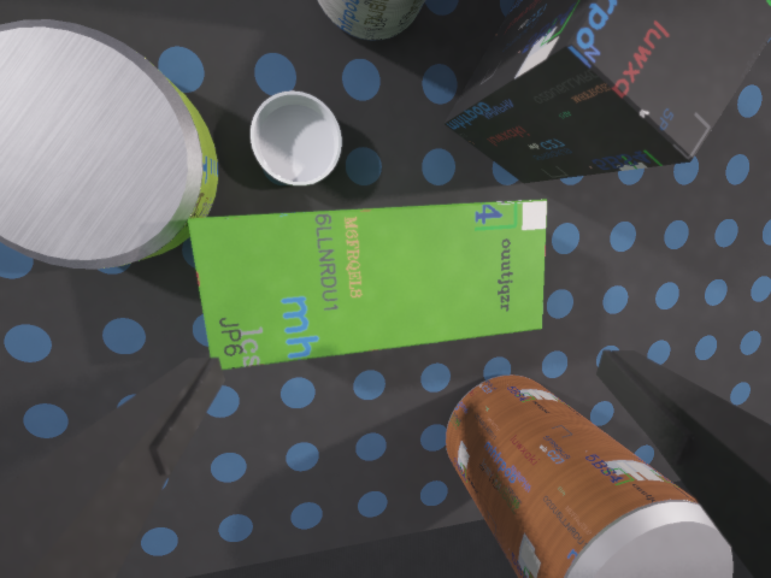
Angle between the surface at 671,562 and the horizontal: 0°
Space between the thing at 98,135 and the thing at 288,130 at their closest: 17 mm
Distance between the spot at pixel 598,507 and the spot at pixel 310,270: 132 mm
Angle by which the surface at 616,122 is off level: 90°
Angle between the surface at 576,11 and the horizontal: 90°
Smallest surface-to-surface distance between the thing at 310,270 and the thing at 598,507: 46 mm
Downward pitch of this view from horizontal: 73°
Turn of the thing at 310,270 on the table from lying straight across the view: 3°
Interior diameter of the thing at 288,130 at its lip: 36 mm
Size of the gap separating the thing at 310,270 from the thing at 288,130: 12 mm
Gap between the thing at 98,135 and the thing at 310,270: 4 mm
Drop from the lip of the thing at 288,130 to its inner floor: 12 mm
